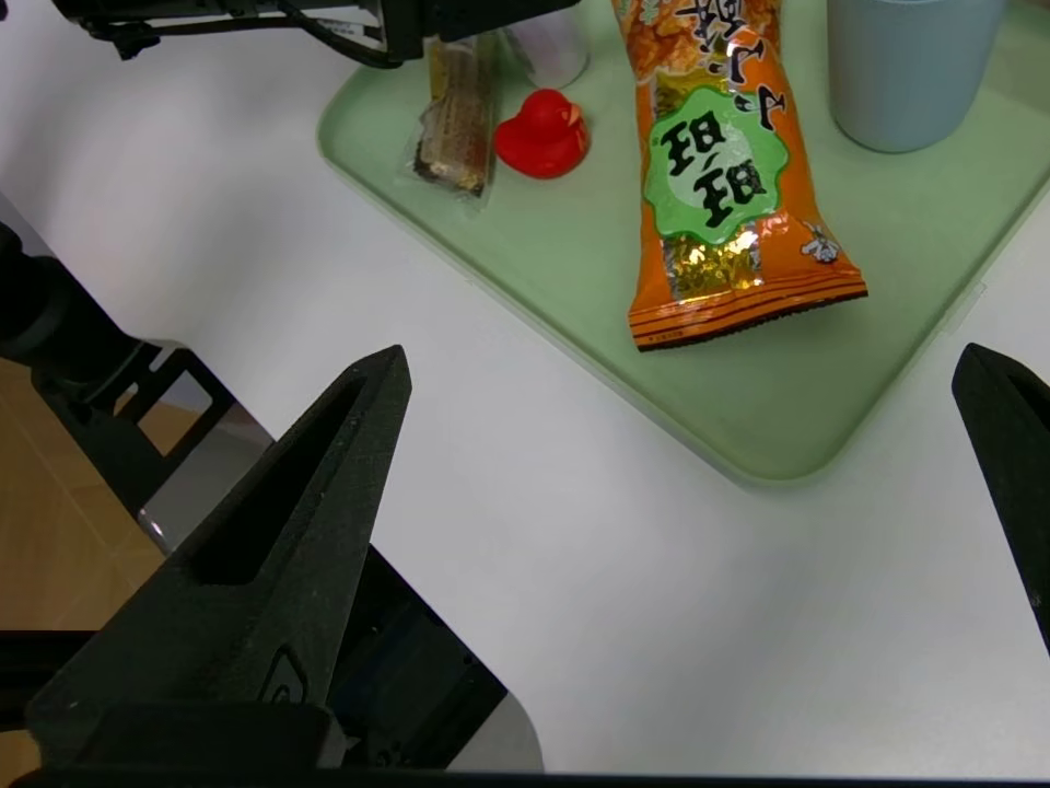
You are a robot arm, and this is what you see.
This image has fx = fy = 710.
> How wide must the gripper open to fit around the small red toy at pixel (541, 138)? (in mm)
47 millimetres
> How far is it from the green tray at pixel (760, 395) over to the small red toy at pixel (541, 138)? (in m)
0.179 metres
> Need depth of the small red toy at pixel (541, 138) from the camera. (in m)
0.376 metres
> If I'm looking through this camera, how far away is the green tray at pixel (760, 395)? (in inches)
13.2 inches
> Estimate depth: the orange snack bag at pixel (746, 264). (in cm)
32.1 centimetres
